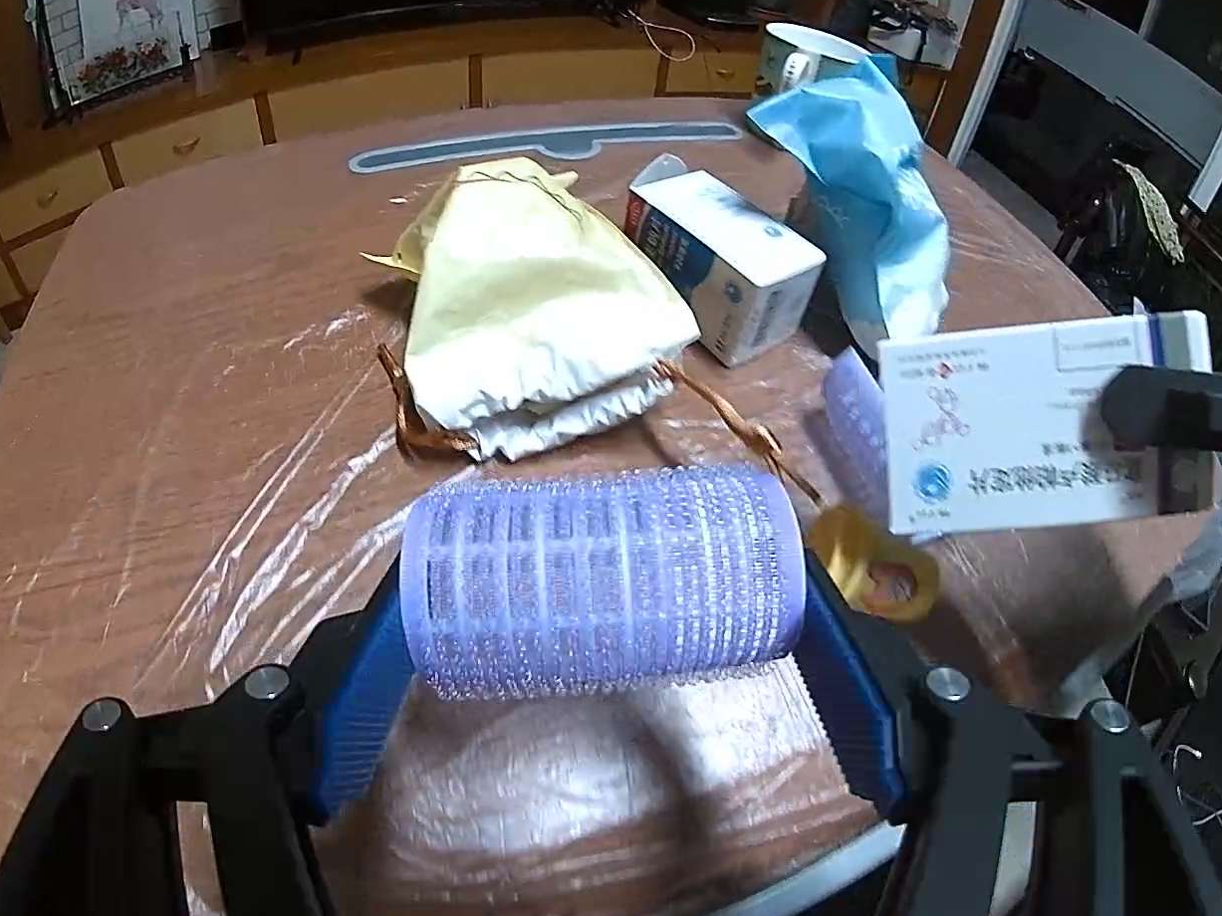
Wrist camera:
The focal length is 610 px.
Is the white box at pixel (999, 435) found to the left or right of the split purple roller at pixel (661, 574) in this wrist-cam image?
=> right
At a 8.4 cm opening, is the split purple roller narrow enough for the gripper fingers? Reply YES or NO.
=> YES
